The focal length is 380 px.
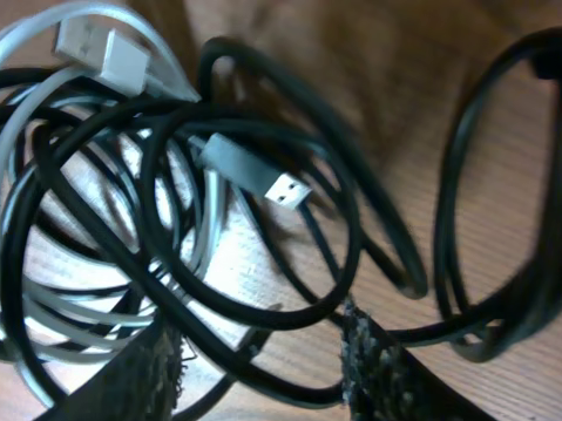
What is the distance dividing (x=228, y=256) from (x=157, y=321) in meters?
0.080

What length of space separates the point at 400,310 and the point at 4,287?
0.153 m

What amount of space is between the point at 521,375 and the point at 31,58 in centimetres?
25.5

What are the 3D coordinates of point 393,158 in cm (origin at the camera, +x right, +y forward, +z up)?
(4.2, 14.8, 2.0)

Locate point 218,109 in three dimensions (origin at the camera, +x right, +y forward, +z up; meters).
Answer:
(-0.020, 0.123, 0.033)

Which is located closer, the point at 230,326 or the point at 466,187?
the point at 466,187

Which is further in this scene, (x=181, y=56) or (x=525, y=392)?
(x=525, y=392)

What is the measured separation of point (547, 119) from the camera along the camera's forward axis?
14.2 cm

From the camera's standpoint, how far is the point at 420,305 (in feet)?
0.577

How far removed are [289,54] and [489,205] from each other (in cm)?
9.8

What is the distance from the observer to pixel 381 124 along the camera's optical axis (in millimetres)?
143

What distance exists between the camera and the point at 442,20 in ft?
0.422

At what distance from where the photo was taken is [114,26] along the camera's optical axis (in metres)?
0.126

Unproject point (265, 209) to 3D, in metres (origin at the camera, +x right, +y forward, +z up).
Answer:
(-0.006, 0.156, 0.000)

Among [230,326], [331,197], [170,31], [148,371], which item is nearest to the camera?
[148,371]

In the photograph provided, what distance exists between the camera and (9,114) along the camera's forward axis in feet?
0.307

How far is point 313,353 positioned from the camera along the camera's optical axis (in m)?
0.187

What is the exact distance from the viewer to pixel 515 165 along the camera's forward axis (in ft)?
0.490

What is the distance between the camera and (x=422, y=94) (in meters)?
0.138

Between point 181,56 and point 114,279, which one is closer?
point 181,56

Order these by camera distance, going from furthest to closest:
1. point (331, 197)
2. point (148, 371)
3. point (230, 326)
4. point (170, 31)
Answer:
point (230, 326)
point (331, 197)
point (170, 31)
point (148, 371)

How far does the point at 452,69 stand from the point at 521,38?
0.023 m

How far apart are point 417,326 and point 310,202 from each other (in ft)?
0.265
